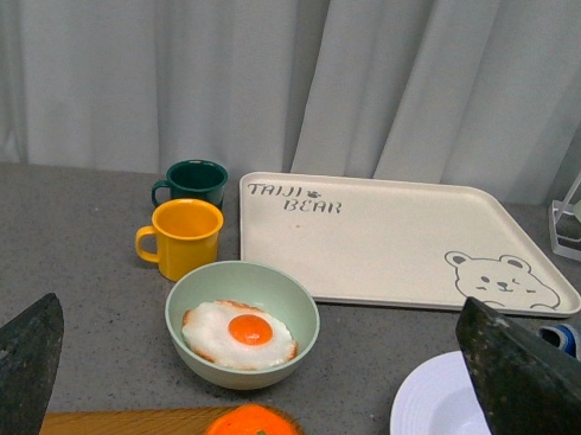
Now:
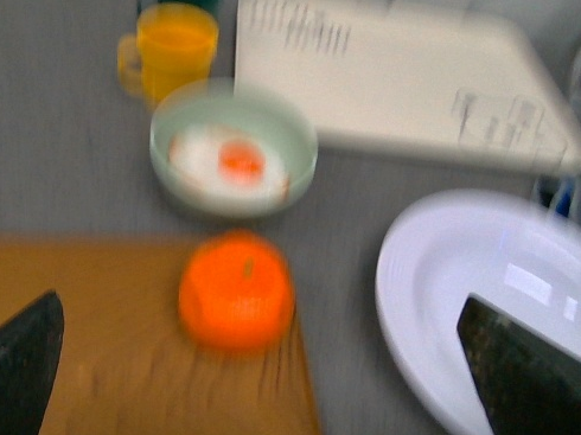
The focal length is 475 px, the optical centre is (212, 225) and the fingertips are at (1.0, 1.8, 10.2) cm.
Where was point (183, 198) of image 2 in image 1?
[197, 372]
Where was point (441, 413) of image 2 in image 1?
out of view
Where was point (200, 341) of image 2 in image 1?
out of view
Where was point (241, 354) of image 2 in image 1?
out of view
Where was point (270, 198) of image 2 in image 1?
[280, 367]
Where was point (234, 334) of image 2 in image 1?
out of view
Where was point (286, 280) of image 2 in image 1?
out of view
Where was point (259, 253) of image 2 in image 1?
[271, 423]
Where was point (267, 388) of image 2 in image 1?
out of view
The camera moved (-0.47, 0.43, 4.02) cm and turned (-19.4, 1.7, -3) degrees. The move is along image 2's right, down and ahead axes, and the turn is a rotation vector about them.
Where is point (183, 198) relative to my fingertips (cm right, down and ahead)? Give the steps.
Match in image 1: (197, 372)
Lens distortion: small
Corrected for the turn = (197, 372) rotated by (19.4, -1.7, 3) degrees = (180, 206)
Parallax in y = 206 - 198 = 8 px, too small to triangulate
Depth by eye ≈ 36.1 cm
Right of the camera = (x - centre x) * depth / focal length = (183 - 212) * 36.1 / 475 = -2.2 cm
Down from the camera = (y - centre y) * depth / focal length = (198 - 225) * 36.1 / 475 = -2.1 cm
Offset = (right, down, depth) - fingertips = (-2.2, -2.1, 36.1) - (1.0, 1.8, 10.2) = (-3.2, -3.9, 25.9) cm
If I closed now, would that point be between the fingertips? no
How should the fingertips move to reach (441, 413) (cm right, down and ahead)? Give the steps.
Match in image 1: out of view, so can't triangulate
Depth by eye ≈ 29.5 cm
Right of the camera ≈ 14.4 cm
Down from the camera ≈ 11.8 cm
Offset = (right, down, depth) - fingertips = (14.4, 11.8, 29.5) - (1.0, 1.8, 10.2) = (13.4, 10.0, 19.3) cm
If I closed now, would that point be between the fingertips? no
